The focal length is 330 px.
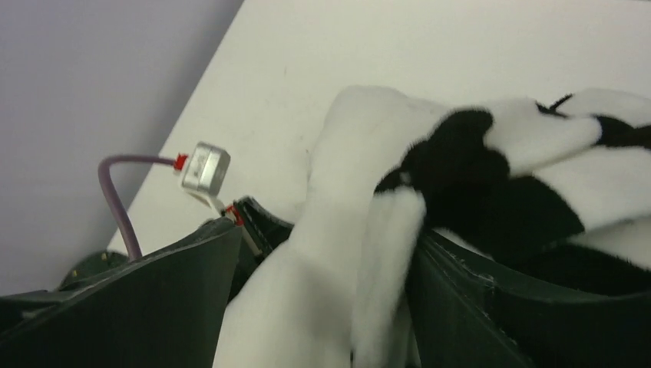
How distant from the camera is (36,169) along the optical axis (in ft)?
1.765

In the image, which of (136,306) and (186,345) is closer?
(136,306)

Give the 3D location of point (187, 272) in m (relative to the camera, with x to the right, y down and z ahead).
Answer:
(-0.038, 0.025, 0.093)

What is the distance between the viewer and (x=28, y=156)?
1.718 ft

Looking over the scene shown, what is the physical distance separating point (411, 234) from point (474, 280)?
0.034 m

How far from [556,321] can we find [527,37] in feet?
1.517

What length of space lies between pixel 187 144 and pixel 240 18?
27.6cm

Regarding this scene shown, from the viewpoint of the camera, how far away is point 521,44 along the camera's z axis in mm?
406

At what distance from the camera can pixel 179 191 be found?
1.945 feet

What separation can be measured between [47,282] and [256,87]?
1.772ft

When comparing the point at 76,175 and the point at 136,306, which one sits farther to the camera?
the point at 76,175

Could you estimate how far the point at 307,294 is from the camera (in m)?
0.209

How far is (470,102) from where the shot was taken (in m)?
0.411

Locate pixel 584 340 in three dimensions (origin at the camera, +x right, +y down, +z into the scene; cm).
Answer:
(3.9, 2.3, 4.9)

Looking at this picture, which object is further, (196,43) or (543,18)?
(196,43)

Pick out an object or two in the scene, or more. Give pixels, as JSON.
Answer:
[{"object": "soft black-and-white striped fabric pillowcase", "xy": [491, 176]}]

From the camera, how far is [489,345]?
0.069 meters

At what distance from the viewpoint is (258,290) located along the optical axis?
21.1 cm
